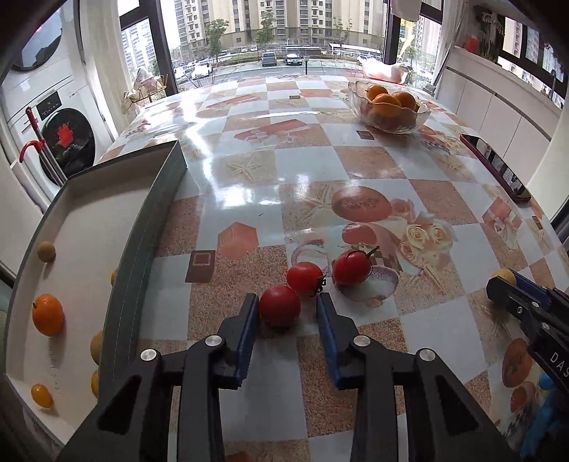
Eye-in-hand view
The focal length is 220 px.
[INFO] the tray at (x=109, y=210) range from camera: 7 in
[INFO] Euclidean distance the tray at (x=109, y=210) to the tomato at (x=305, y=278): 9 in
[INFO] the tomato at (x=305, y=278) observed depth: 5 in
